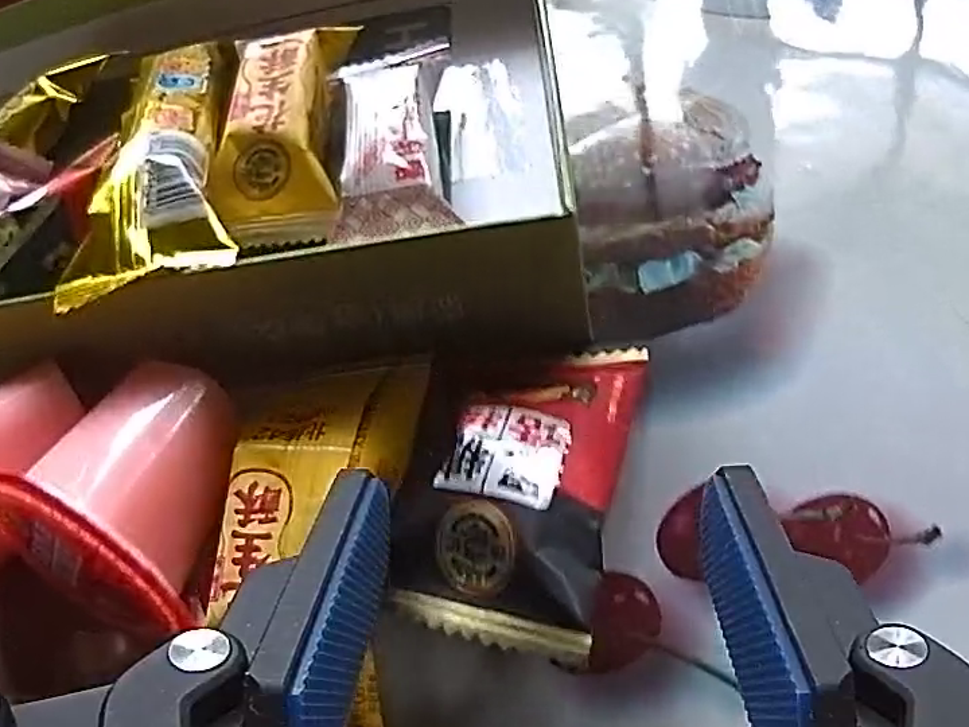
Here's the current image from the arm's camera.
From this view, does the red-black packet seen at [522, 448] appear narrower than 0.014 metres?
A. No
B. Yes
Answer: A
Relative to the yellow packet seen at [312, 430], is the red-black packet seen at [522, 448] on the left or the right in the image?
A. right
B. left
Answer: A
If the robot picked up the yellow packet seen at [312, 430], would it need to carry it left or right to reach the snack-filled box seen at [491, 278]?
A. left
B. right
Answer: B
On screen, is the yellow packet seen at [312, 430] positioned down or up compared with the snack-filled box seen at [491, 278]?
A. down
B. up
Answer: A
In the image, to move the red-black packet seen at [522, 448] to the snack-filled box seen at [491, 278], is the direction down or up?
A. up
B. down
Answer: A
